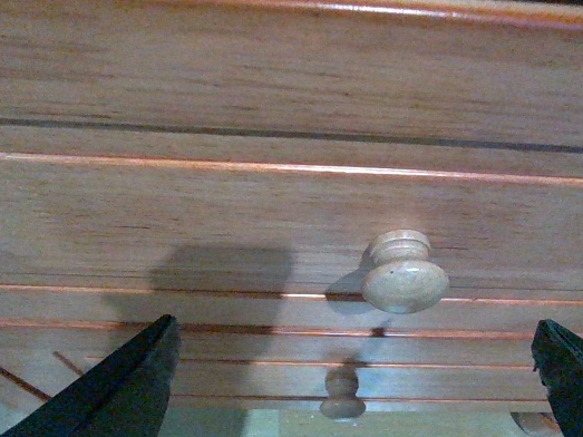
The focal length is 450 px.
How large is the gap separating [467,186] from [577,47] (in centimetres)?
3.7

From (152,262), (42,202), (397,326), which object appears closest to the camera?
(42,202)

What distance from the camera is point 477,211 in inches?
4.30

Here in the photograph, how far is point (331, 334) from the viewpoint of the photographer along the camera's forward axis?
0.604ft

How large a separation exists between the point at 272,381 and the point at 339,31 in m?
0.206

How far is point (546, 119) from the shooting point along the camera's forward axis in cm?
8.6

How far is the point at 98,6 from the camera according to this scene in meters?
0.072

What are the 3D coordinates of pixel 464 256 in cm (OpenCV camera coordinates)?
(5.0, 1.1, 12.6)

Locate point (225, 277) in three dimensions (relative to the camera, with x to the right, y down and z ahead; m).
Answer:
(-0.020, 0.018, 0.140)

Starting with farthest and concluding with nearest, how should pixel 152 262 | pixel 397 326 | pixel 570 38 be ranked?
pixel 397 326, pixel 152 262, pixel 570 38

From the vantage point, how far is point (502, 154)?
94 millimetres

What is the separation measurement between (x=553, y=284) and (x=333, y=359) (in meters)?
0.107

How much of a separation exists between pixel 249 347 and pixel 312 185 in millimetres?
117

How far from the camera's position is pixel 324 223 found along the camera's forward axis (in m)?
0.115

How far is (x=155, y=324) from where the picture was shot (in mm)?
93

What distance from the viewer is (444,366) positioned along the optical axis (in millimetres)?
216

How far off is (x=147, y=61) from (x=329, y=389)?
19.7cm

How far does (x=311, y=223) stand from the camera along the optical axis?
11.5cm

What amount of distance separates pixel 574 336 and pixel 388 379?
162 millimetres

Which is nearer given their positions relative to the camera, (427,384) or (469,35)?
(469,35)

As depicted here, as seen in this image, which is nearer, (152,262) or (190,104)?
(190,104)

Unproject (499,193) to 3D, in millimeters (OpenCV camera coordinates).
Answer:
(50, -6, 104)
